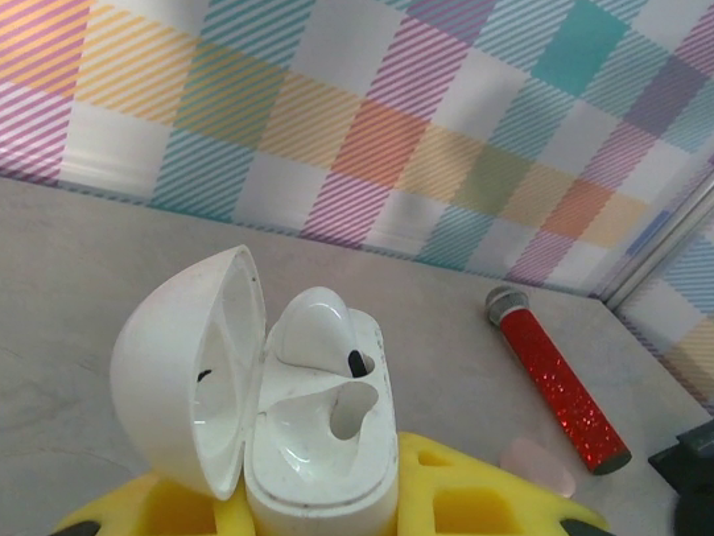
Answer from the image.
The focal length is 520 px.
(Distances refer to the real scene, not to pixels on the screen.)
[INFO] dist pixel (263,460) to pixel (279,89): 484 mm.
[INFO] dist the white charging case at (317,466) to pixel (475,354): 526 mm.
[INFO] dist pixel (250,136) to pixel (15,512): 380 mm.
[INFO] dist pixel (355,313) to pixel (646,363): 792 mm.
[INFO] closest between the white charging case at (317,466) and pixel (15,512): The white charging case at (317,466).
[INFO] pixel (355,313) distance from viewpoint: 95 mm.
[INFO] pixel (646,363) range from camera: 760 mm.
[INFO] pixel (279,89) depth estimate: 501 mm.
